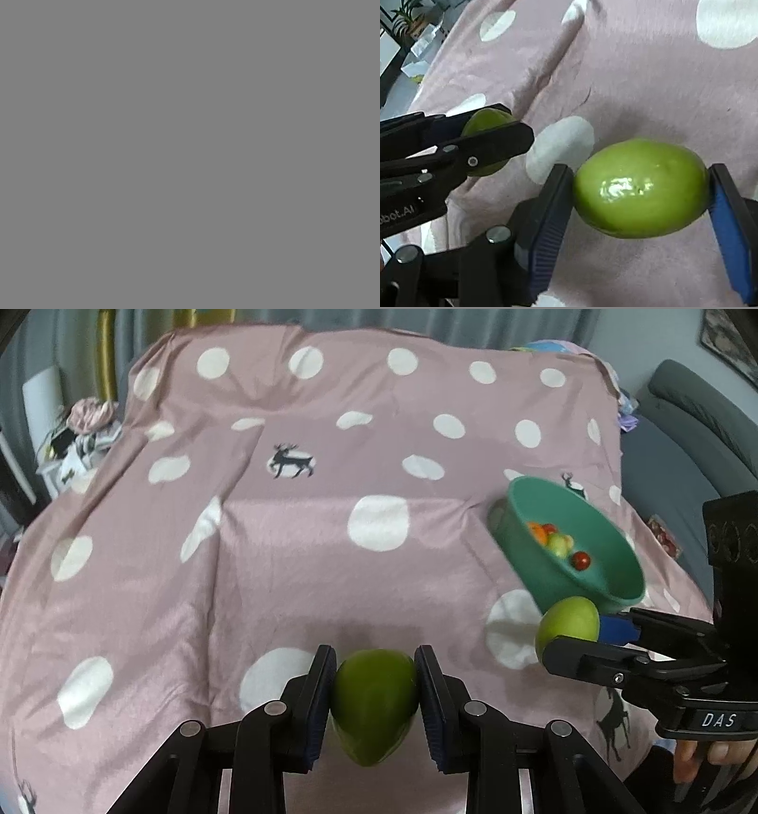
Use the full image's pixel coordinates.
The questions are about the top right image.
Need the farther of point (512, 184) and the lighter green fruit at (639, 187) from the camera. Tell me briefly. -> Point (512, 184), I'd say.
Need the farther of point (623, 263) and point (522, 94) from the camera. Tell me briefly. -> Point (522, 94), I'd say.
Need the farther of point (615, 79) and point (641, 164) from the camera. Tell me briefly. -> Point (615, 79), I'd say.
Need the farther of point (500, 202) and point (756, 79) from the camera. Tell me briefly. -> Point (500, 202), I'd say.
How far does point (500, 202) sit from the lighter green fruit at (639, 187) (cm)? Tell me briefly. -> Roughly 21.2 centimetres in a straight line.
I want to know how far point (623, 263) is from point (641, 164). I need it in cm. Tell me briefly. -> Close to 12.6 centimetres.
